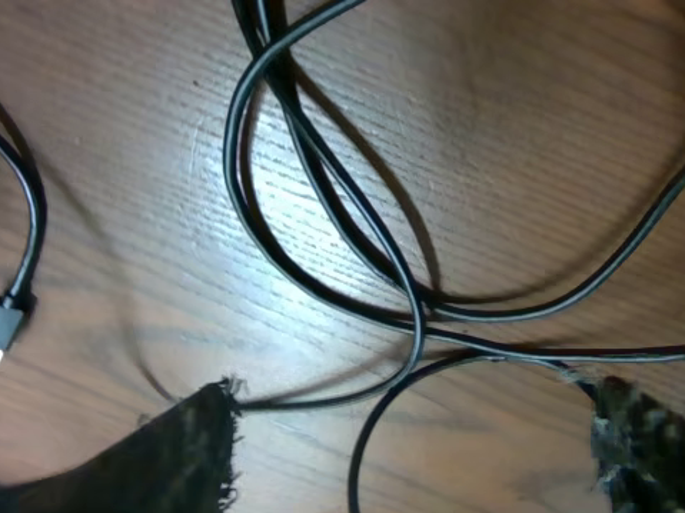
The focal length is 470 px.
How far is the plug seen at <5, 313> beyond where the jaws currently end, along the gripper axis, in mm? A rough figure will do.
Answer: 110
Tell me if the plug seen at <5, 313> is further right than the fingers.
Answer: No
